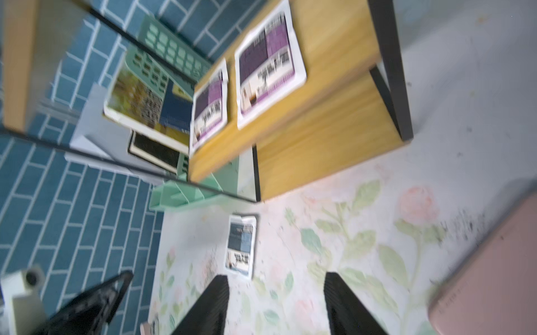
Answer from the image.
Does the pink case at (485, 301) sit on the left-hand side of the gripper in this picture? no
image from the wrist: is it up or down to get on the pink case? down
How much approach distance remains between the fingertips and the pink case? 0.046 metres
